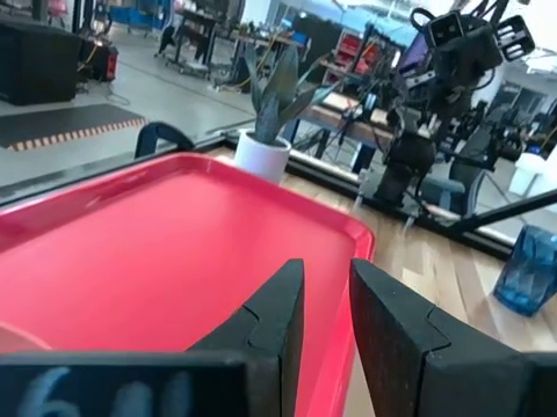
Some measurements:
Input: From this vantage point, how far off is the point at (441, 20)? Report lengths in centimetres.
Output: 54.2 cm.
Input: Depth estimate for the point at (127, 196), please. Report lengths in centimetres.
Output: 50.5 cm.
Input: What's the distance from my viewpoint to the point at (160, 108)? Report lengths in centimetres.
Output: 396.6 cm.
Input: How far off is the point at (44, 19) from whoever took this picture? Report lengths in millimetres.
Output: 3813 mm.
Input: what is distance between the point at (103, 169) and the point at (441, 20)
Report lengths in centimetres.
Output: 53.0 cm.
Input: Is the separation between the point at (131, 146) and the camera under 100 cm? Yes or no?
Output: No.
